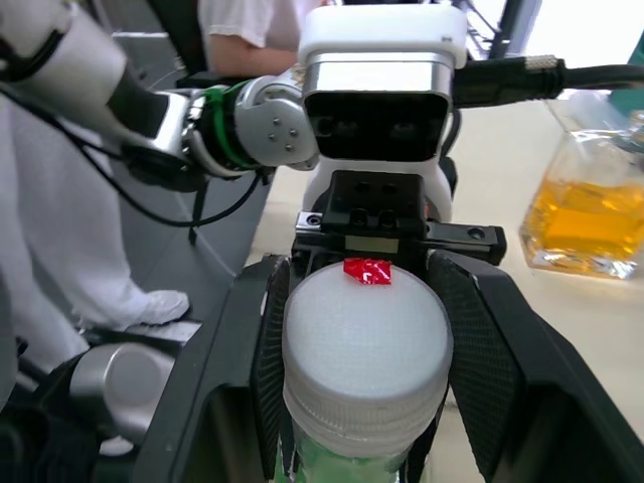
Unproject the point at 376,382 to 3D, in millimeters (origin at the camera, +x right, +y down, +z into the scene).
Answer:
(10, 27, 75)

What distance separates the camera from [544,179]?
0.34 meters

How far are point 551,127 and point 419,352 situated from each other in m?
0.59

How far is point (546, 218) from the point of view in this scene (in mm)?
333

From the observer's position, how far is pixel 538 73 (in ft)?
0.38

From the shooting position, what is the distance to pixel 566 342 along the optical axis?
0.209ft

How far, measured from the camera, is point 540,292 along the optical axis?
0.34 m

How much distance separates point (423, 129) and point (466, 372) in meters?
0.07

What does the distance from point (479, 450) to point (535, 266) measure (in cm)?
32.7

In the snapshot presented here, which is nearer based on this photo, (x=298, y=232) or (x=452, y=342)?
(x=452, y=342)

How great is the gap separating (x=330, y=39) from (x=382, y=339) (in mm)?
75

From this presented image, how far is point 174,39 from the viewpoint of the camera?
1.03m

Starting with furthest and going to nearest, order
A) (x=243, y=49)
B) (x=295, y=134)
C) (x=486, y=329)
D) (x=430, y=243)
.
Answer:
1. (x=243, y=49)
2. (x=295, y=134)
3. (x=430, y=243)
4. (x=486, y=329)

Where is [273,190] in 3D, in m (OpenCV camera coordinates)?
(-0.052, -0.051, 0.419)

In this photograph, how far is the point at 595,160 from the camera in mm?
303

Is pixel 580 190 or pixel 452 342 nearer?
pixel 452 342

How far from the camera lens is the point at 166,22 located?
3.282 feet

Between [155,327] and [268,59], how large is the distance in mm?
798

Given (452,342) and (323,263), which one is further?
(323,263)

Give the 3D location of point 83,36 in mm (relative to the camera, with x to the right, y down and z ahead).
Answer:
(-141, -119, 230)

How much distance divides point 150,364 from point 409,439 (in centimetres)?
38.3

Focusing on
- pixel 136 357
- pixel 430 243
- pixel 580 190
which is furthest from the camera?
pixel 136 357

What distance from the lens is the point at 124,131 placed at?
26.8cm
